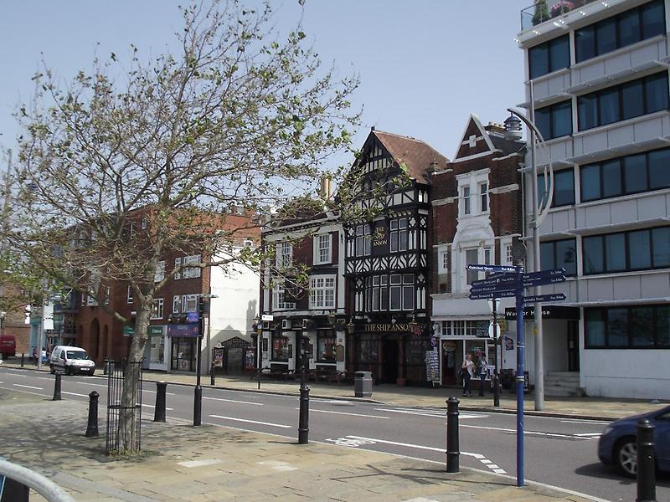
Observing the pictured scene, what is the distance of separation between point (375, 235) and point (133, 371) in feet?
17.9

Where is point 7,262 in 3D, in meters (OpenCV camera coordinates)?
(-6.74, 0.23, 14.73)

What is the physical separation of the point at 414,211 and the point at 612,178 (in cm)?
1070

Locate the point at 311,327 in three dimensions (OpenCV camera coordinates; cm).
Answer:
(-135, 450, 4197)

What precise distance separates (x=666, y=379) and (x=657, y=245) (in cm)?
501

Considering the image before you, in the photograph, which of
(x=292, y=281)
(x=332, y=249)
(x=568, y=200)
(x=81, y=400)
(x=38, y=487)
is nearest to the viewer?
(x=38, y=487)

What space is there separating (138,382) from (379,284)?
1039 inches

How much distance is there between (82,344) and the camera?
6756 centimetres

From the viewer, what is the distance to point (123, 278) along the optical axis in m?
13.1

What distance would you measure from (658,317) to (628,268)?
7.21 ft

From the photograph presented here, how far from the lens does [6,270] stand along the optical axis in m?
16.8

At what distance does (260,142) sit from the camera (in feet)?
41.3

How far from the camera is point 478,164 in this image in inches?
1346

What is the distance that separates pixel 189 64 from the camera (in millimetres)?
12695

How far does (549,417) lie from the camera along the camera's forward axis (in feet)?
71.2

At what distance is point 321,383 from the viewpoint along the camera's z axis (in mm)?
39656

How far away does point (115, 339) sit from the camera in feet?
206

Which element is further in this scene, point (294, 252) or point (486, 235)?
point (294, 252)

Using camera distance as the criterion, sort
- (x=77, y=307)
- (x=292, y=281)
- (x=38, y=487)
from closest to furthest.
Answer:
(x=38, y=487)
(x=292, y=281)
(x=77, y=307)

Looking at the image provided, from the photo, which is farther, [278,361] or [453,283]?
[278,361]

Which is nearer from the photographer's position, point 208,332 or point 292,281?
point 292,281

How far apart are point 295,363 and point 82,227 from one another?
31.1m

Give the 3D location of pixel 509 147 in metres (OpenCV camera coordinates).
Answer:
(8.67, -5.14, 35.50)
